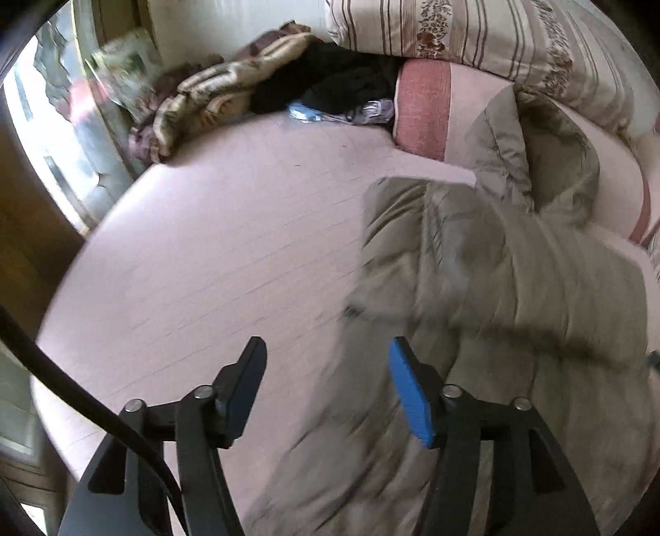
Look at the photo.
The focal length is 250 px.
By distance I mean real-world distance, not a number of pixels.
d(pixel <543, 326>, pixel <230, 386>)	235 millimetres.
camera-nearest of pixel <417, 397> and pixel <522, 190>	Pixel <417, 397>.
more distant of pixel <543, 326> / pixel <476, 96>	Pixel <476, 96>.
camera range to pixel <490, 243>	189 millimetres.
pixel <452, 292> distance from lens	183 millimetres.
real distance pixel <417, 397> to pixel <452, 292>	131 millimetres.
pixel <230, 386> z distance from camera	76 millimetres.
